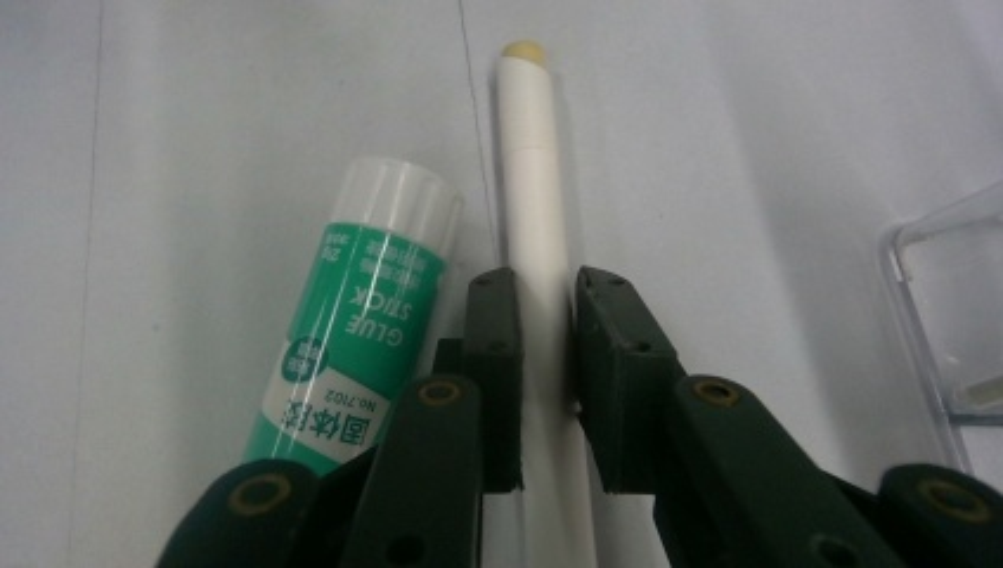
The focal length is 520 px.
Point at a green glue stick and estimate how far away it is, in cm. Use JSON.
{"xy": [344, 372], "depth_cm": 8.5}
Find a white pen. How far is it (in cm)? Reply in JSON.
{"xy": [559, 538], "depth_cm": 8.1}
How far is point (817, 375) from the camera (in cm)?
11.0
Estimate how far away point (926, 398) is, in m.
0.109
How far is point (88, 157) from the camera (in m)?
0.121
